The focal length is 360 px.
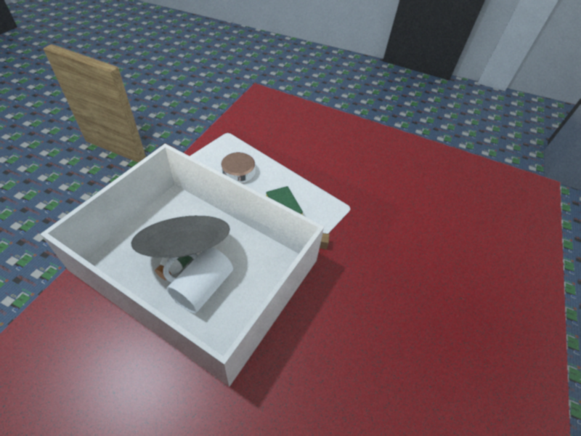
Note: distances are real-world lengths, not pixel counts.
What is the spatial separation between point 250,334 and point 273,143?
587 millimetres

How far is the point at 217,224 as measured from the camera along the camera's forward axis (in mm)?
751

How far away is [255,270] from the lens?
751 mm

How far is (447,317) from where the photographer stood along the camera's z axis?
0.720 m

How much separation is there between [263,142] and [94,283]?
21.90 inches

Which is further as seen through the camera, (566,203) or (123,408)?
(566,203)

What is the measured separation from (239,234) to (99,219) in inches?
11.06

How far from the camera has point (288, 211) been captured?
0.704 m

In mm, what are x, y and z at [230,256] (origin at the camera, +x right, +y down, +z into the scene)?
(-126, 80, 769)

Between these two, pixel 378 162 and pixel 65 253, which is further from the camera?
pixel 378 162

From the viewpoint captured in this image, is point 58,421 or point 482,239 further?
point 482,239

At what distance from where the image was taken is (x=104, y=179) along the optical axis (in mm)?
2153

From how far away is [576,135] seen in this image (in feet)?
7.311

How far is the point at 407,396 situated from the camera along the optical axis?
62.2 centimetres

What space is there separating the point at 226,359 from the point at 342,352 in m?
0.236

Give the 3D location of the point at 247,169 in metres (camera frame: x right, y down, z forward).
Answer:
(-0.105, -0.118, 0.890)

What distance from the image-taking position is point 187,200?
856 millimetres

